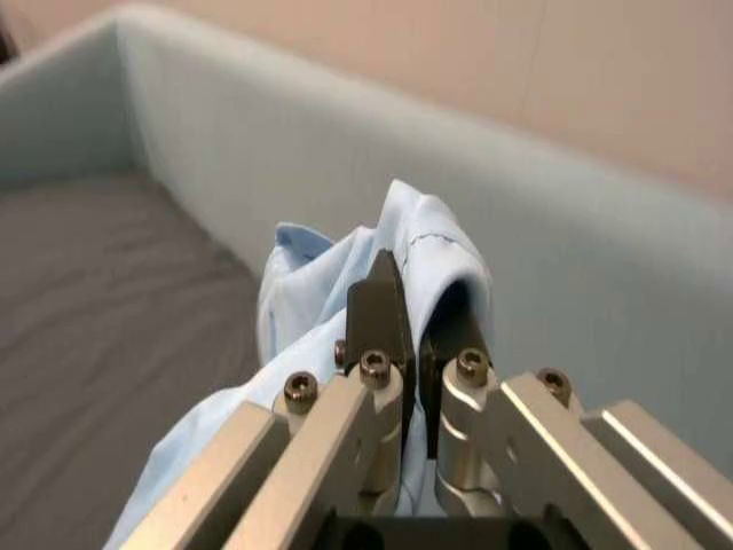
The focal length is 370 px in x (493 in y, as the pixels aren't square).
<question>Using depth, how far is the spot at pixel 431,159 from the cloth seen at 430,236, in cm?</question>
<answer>41.9cm</answer>
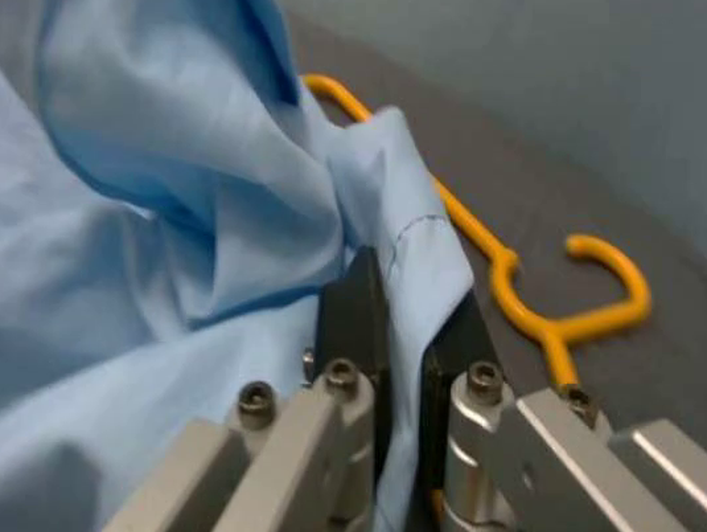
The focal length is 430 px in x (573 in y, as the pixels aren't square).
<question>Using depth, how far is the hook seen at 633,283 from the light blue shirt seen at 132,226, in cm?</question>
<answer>28.9cm</answer>
